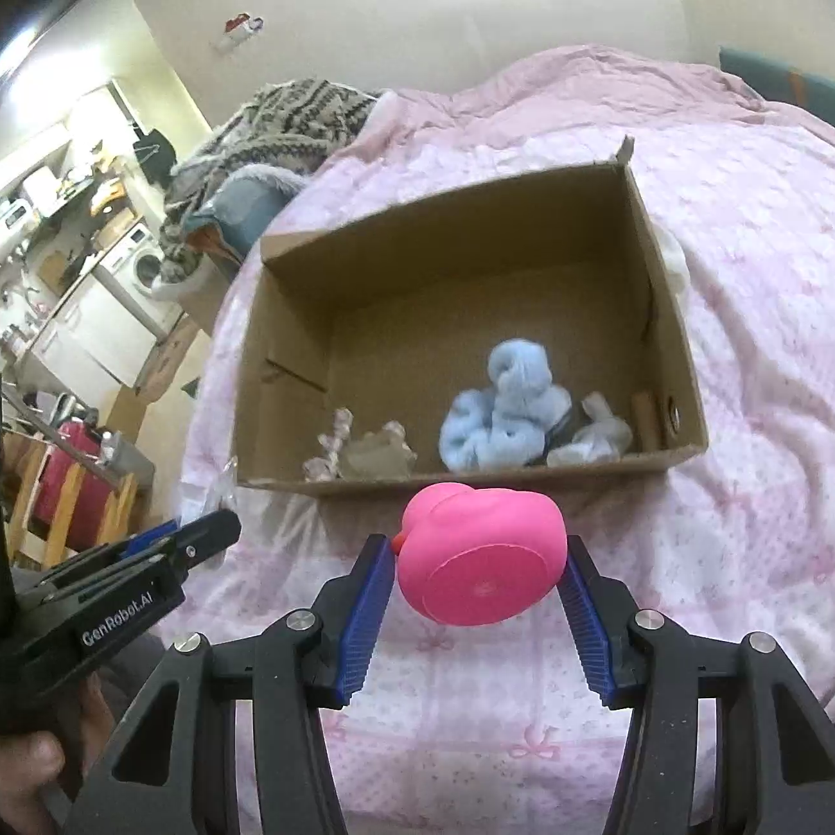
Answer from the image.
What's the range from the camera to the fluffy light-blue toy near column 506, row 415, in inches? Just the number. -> 8.6
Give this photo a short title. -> Gripper at Work on a Bed
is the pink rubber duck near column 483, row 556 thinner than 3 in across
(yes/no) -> Yes
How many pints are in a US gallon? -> There are eight pints in a US gallon.
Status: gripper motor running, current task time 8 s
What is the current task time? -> The current task time is 8 s.
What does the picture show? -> A gripper holds a pink rubber toy in front of an open cardboard box on a bed, with a cluttered room behind.
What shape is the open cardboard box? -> Rectangular
